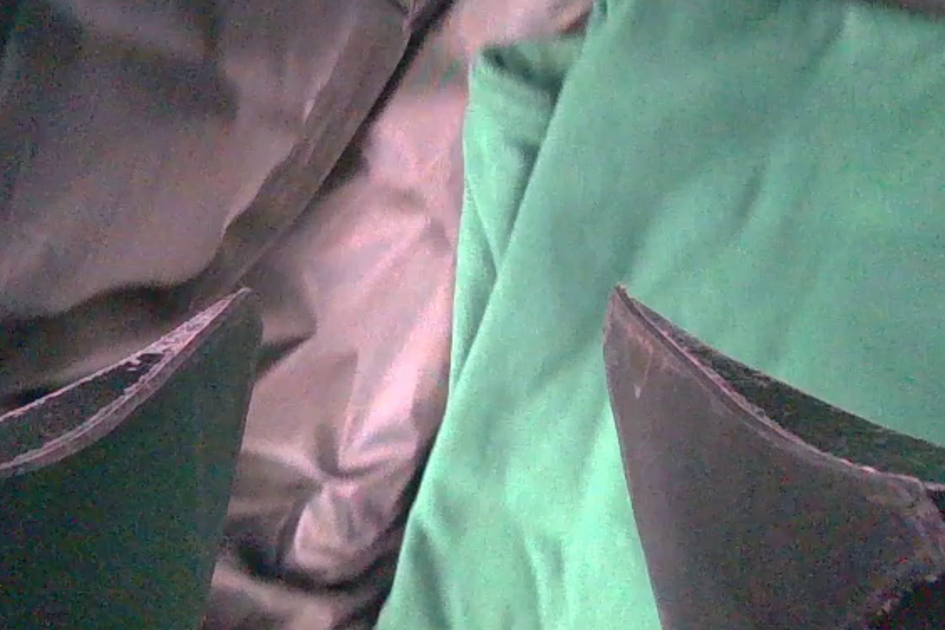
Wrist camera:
Operator: whats the distance gripper tips -> the green cloth @ 808,245
(A) 6.9 inches
(B) 4.3 inches
(C) 17.9 inches
(D) 11.1 inches
Robot: (B)
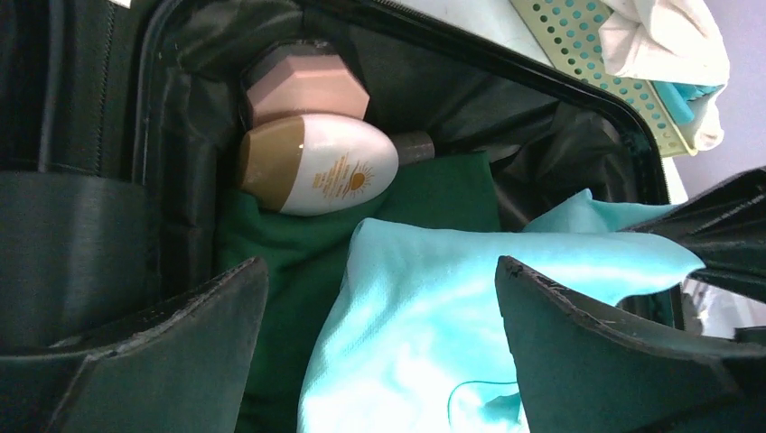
Operator: whats the distance gripper tips -> the dark green garment @ 289,262
(A) 2.5 inches
(B) 1.3 inches
Robot: (A)
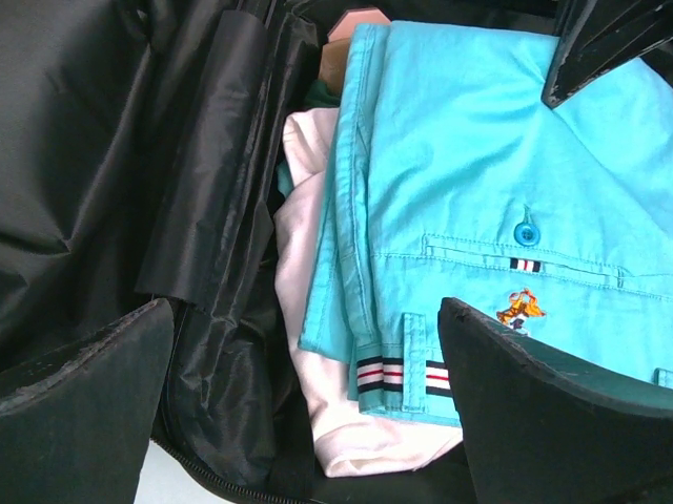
Operator: whats the distance gripper tips -> the white garment @ 293,257
(A) 6.8 inches
(B) 11.3 inches
Robot: (A)
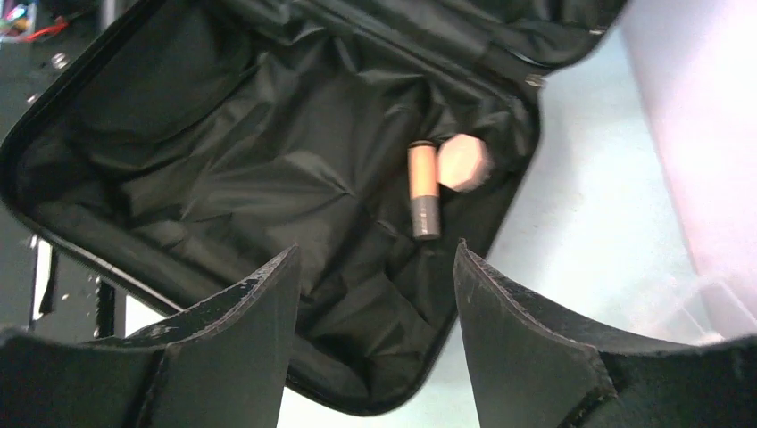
Operator: whats the distance gripper tips -> the dark cap @ 424,190
(A) 6.5 inches
(B) 21.9 inches
(C) 11.9 inches
Robot: (C)
